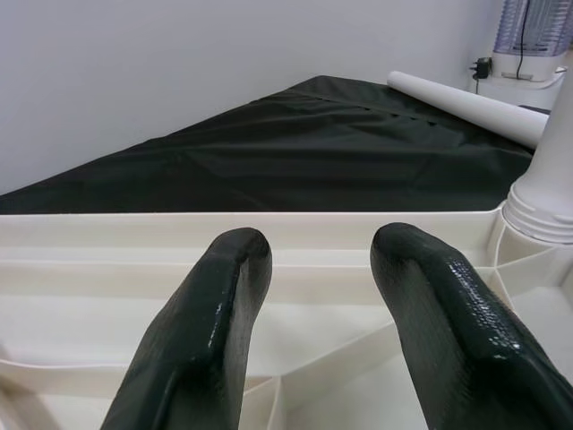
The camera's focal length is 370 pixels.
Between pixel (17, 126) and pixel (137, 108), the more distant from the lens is pixel (137, 108).
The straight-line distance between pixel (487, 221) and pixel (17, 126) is 18.4 inches.
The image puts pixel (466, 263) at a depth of 2.8 inches.
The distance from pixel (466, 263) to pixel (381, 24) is 33.7 inches.
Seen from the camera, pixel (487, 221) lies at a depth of 9.4 inches.
